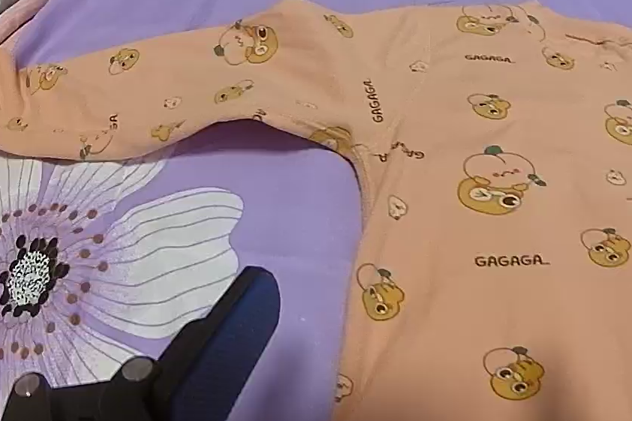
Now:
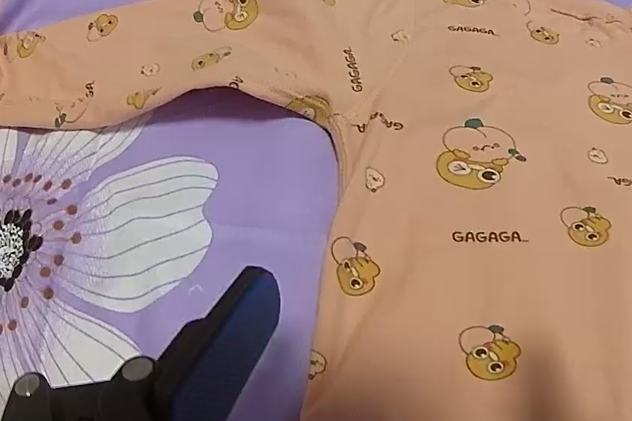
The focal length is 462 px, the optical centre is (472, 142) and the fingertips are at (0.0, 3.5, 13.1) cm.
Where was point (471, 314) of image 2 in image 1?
[495, 336]
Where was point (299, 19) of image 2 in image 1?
[319, 51]
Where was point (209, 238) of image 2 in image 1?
[235, 266]
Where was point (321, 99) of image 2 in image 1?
[343, 130]
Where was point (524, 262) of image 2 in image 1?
[546, 283]
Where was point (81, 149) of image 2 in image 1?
[106, 180]
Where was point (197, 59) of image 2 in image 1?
[220, 92]
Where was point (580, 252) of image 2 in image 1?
[601, 272]
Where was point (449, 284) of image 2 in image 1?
[472, 307]
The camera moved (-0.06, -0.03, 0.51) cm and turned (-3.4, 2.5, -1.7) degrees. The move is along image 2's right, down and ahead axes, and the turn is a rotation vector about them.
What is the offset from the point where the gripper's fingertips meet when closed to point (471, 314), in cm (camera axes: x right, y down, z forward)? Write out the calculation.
Same point in image 1: (495, 336)
Lens distortion: too large to triangulate
Depth by eye ≈ 18.3 cm
Right of the camera ≈ 0.0 cm
Down from the camera ≈ 7.1 cm
Offset = (right, down, depth) − fingertips = (0.0, 7.1, 18.3) − (0.0, 3.5, 13.1) = (0.0, 3.6, 5.2) cm
Between the fingers? no
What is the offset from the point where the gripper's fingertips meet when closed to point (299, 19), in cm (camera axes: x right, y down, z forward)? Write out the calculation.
Same point in image 1: (319, 51)
Lens distortion: too large to triangulate
Depth by eye ≈ 26.6 cm
Right of the camera ≈ -10.7 cm
Down from the camera ≈ -7.7 cm
Offset = (right, down, depth) − fingertips = (-10.7, -7.7, 26.6) − (0.0, 3.5, 13.1) = (-10.7, -11.2, 13.5) cm
Between the fingers? no
